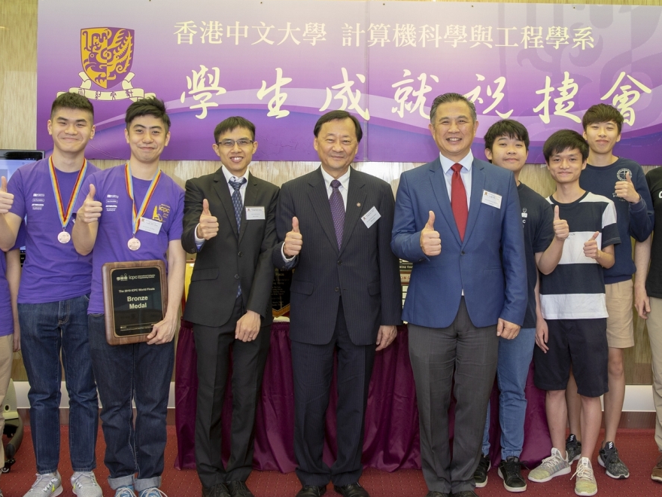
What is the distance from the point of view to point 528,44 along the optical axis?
404 cm

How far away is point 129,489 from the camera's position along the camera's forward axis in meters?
3.00

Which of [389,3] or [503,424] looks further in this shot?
[389,3]

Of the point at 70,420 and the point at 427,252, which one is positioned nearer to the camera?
the point at 427,252

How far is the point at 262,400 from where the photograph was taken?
340cm

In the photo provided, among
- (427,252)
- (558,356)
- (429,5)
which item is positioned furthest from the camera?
(429,5)

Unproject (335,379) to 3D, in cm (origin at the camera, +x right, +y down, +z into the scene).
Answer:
(4, 64, 310)

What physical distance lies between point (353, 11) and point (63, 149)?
83.6 inches

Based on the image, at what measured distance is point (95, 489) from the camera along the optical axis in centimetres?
308

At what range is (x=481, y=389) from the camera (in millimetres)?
2757

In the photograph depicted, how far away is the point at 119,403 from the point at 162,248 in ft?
2.38

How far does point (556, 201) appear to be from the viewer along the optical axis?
10.1 feet

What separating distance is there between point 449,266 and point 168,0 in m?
2.85

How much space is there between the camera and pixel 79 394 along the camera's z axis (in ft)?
10.0

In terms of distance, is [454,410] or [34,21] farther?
[34,21]

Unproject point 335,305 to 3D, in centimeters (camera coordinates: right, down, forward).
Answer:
(3, 25, 282)

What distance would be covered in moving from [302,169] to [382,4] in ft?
4.17

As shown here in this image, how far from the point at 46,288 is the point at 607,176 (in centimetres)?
290

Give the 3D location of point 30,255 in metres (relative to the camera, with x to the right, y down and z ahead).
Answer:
(-1.37, 0.02, 3.04)

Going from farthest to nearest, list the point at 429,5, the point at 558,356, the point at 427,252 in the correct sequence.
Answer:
the point at 429,5 > the point at 558,356 > the point at 427,252

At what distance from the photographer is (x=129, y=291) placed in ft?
9.25

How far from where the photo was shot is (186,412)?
133 inches

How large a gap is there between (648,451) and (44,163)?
144 inches
